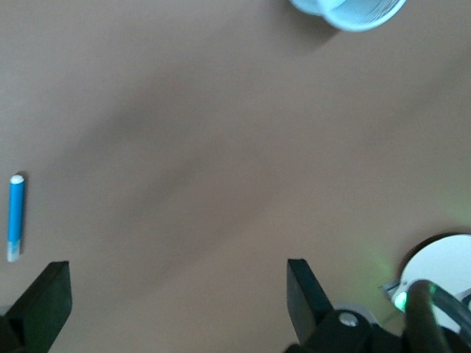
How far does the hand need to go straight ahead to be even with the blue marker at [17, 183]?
Looks like 28.9 centimeters.
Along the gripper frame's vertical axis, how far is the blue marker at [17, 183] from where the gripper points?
Shift 3.7 centimeters down.
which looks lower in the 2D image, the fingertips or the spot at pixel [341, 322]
In the 2D image, the spot at pixel [341, 322] appears lower than the fingertips.
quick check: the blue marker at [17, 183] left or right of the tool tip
That's left.
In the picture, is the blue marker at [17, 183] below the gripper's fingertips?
No.
